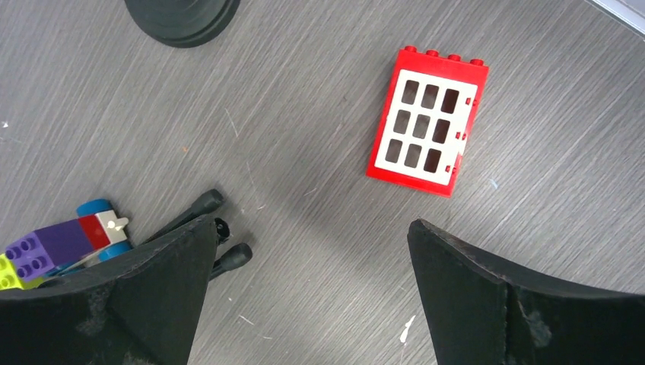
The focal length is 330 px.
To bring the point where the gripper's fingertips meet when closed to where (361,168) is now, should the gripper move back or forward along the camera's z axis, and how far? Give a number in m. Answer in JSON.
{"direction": "forward", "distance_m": 0.131}

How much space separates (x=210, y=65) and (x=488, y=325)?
296 mm

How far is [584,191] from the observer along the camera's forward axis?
0.25 meters

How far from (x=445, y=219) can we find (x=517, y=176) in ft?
0.21

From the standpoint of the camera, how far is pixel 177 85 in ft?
1.00

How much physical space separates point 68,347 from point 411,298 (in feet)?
0.86

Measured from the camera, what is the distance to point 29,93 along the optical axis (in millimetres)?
336

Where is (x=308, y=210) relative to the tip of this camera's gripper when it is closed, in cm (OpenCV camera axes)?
(-0.6, 0.3, 14.2)

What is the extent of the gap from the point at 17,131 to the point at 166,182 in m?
0.18

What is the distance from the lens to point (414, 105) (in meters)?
0.24

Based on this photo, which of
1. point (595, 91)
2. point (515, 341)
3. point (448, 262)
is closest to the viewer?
point (515, 341)

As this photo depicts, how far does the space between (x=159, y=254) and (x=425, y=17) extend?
26.2 centimetres

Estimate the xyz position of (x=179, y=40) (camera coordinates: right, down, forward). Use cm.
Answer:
(-12.3, -12.9, 28.7)

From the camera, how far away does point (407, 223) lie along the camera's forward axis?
0.28 m

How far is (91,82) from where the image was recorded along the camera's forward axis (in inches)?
12.66

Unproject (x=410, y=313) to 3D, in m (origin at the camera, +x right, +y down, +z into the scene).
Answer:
(0.079, 0.109, 0.282)

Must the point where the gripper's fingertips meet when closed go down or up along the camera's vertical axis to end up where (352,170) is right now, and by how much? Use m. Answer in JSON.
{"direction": "up", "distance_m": 0.032}

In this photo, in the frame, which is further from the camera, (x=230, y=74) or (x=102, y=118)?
(x=102, y=118)

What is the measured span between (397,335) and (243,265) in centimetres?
14.7

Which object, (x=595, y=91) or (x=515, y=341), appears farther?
(x=595, y=91)

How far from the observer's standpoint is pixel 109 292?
73mm

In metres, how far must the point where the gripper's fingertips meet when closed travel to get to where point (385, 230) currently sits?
0.14

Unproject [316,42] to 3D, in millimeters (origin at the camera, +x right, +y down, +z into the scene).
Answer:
(-2, -123, 279)

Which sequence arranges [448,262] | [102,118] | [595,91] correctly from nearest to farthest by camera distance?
[448,262]
[595,91]
[102,118]

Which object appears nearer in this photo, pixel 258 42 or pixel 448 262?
pixel 448 262

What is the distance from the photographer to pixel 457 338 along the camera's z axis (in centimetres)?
9.9

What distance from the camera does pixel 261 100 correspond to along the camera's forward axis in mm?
291
